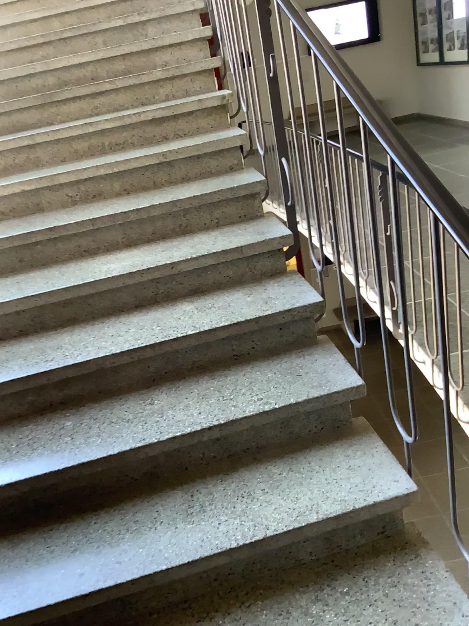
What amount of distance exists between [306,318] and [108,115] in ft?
5.22

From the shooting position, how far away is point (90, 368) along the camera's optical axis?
1.83m

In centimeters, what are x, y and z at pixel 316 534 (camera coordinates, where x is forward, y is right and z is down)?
(148, 21, 58)

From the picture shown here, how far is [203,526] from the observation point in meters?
1.48

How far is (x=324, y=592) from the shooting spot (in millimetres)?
1418

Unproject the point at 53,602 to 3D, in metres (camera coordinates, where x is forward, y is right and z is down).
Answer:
(1.39, -0.44, 0.71)

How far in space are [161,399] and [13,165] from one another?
1589mm

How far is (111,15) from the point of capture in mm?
3411

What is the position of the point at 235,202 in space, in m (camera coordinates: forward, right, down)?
(2.33, 0.00, -0.46)

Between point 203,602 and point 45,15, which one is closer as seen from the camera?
point 203,602

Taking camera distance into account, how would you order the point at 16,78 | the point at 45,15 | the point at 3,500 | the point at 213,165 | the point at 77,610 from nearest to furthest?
the point at 77,610 < the point at 3,500 < the point at 213,165 < the point at 16,78 < the point at 45,15

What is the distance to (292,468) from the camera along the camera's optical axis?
1622 millimetres

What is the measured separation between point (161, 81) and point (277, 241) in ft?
4.44

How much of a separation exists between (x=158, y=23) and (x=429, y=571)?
3.11 meters

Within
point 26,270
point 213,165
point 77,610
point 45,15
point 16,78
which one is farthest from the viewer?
point 45,15

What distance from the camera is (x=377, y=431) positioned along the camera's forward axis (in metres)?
1.72

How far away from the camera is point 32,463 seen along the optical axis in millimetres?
1603

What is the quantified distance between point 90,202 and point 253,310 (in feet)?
3.42

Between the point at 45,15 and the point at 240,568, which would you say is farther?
the point at 45,15

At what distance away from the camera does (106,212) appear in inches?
91.0

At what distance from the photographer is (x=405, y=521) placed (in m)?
1.56

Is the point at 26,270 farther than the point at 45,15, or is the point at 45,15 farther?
the point at 45,15

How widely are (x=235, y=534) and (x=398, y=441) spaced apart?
1.73 feet
